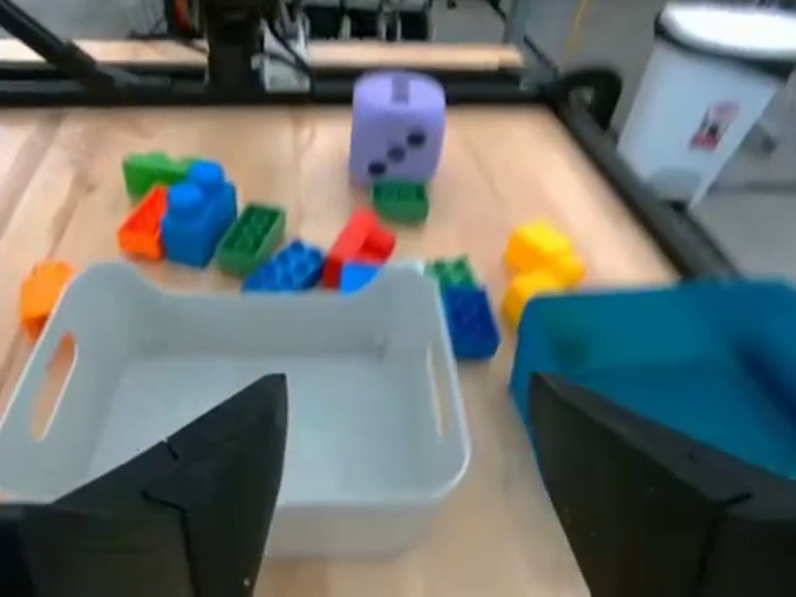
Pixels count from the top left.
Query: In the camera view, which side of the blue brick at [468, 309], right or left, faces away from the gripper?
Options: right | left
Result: right
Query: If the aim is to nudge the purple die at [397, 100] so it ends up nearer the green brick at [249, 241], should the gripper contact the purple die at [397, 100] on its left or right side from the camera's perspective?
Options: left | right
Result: right
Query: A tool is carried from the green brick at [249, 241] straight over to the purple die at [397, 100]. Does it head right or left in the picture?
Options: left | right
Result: right
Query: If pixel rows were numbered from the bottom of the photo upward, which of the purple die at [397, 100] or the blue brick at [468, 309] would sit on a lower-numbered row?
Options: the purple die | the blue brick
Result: the blue brick
